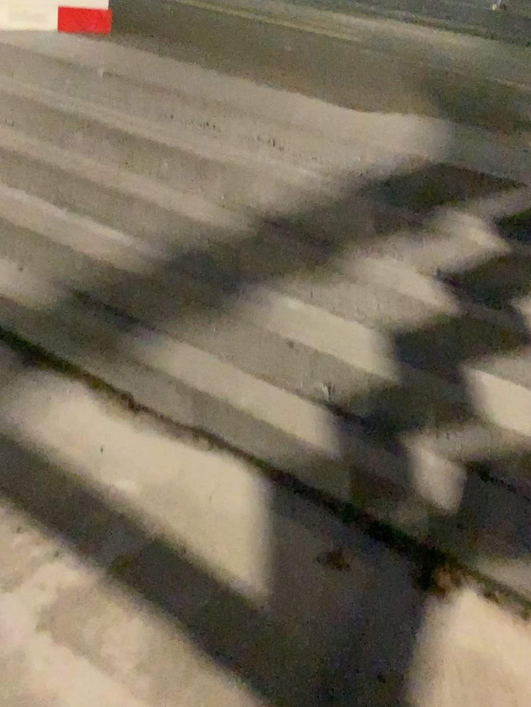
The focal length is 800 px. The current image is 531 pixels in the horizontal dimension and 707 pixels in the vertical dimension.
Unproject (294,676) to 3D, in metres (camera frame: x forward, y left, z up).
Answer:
(1.82, -0.07, -0.73)

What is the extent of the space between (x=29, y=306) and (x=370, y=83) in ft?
9.10

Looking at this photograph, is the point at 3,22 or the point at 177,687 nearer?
the point at 177,687

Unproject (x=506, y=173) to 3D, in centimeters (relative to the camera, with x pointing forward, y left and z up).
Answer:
(314, -95, 71)

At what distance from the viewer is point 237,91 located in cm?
376

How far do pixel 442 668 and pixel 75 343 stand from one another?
1633 mm

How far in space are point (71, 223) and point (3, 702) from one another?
2.08 metres

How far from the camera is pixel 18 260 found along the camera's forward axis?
10.6ft

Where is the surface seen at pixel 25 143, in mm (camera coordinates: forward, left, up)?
(3633, 1097, 962)

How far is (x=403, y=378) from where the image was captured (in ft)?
8.28

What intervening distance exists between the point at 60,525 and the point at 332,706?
850 mm

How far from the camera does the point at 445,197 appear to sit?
3.06 meters

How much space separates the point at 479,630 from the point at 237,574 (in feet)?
2.05

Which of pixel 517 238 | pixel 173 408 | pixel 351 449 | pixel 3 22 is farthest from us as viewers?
pixel 3 22

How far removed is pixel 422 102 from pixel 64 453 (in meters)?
3.25

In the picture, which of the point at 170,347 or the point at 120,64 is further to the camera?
the point at 120,64

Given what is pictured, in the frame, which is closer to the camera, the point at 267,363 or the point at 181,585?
the point at 181,585

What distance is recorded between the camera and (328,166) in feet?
10.6

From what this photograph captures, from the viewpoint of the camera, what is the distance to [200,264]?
9.95 feet

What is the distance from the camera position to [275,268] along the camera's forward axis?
116 inches

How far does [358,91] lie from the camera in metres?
4.63

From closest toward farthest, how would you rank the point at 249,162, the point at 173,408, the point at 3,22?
the point at 173,408 → the point at 249,162 → the point at 3,22

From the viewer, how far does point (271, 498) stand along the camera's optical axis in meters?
2.38
